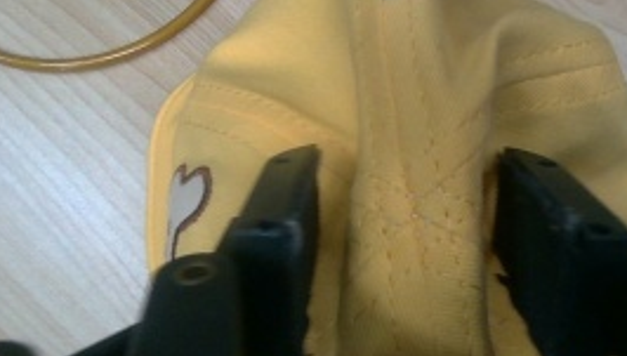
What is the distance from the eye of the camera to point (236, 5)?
0.732ft

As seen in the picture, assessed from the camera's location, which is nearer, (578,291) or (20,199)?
(578,291)

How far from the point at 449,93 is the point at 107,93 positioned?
0.17 m

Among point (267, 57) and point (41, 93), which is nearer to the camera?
point (267, 57)

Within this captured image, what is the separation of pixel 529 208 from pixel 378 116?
0.099ft

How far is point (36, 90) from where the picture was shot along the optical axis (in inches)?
8.85

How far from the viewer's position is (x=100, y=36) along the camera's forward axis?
0.740ft

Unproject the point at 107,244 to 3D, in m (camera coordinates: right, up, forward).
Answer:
(-0.083, -0.027, 0.216)

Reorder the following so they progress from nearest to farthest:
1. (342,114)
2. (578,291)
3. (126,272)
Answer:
(578,291)
(342,114)
(126,272)

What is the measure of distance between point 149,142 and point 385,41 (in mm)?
151

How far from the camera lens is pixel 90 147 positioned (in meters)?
0.22

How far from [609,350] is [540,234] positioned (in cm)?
1.9

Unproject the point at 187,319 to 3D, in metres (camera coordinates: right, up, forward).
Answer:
(-0.015, -0.017, 0.063)

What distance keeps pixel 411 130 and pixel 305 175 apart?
0.02m

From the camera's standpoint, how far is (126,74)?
0.22 metres

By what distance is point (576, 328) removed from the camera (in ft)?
0.24

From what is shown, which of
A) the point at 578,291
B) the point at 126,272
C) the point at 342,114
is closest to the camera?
the point at 578,291

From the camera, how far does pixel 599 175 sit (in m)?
0.14

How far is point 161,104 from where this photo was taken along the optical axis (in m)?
0.22

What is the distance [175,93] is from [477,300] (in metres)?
0.17

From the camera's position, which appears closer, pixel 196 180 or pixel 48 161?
pixel 196 180

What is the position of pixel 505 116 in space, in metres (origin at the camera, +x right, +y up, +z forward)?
(0.047, 0.015, 0.122)

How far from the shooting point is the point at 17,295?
21.6 centimetres
